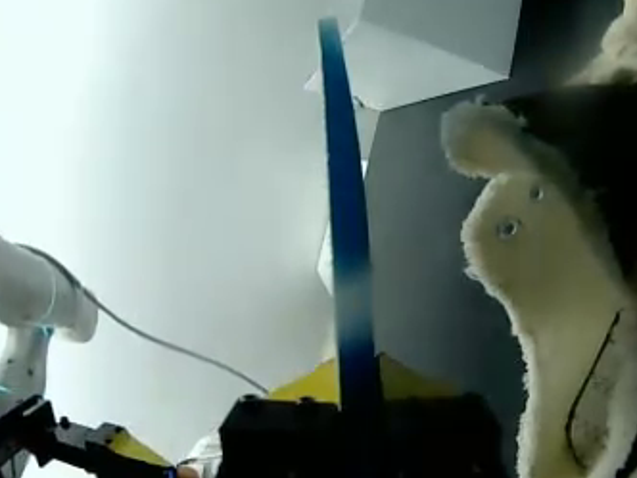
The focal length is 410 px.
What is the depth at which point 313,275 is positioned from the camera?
1.463m

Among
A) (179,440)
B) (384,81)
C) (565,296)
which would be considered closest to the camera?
(565,296)

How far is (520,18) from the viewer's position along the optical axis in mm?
287

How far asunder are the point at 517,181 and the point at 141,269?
4.648 ft

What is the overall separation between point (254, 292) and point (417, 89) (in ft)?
3.662

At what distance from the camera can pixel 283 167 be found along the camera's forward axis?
4.578 ft

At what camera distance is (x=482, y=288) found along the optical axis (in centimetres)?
29.6

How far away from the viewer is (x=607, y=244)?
7.2 cm

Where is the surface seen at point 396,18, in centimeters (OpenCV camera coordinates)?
(5.7, -17.1, 27.5)

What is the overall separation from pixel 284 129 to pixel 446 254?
3.656 ft

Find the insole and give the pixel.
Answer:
(344, 200)

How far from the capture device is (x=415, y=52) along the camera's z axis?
312 millimetres

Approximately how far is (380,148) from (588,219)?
22.50 inches

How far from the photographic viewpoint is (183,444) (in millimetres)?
1456

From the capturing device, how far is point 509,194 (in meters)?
0.144

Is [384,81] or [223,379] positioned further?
[223,379]

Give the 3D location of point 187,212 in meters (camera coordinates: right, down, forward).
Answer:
(-0.462, -0.089, 1.359)

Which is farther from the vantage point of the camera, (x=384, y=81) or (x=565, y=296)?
(x=384, y=81)
